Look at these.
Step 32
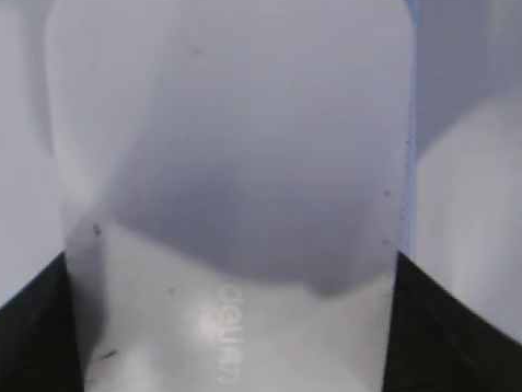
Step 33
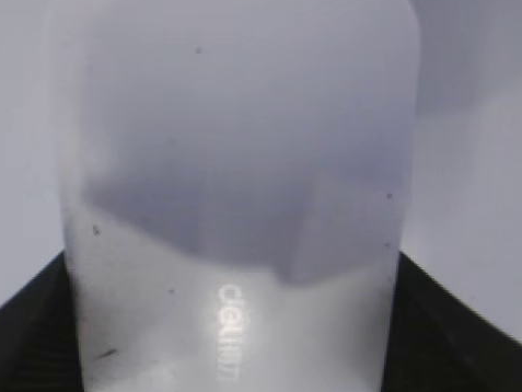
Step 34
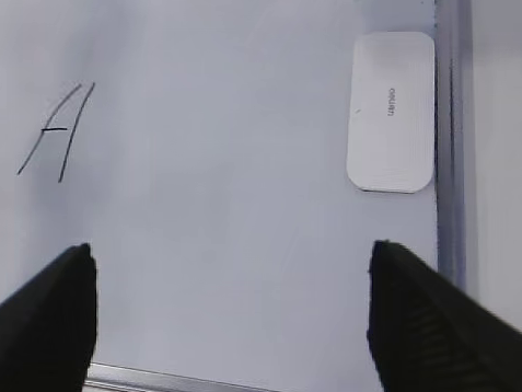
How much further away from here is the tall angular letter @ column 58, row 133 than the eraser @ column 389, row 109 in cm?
7.1 centimetres.
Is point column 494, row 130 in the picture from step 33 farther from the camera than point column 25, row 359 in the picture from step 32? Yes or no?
Yes.
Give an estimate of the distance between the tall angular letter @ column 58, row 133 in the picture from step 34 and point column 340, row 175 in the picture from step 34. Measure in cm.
26.8 centimetres.
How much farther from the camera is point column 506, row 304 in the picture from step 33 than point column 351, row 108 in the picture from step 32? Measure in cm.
15.1 centimetres.
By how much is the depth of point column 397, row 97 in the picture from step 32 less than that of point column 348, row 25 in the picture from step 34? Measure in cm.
37.6 centimetres.
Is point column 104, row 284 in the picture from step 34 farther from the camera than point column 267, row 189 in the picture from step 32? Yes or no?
Yes.
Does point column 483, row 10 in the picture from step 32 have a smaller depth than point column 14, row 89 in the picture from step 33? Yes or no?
Yes.
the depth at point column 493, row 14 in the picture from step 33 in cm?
19.5 centimetres.
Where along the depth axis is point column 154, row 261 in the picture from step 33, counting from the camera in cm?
9.8 centimetres.
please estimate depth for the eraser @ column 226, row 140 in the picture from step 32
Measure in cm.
9.4 centimetres.
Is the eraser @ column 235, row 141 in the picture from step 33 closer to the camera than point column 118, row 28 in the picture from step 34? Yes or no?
Yes.
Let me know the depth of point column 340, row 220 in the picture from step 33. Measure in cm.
9.8 centimetres.
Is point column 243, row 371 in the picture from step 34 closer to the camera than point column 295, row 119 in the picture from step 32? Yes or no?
No.
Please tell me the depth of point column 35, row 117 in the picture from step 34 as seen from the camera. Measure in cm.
51.0 centimetres.
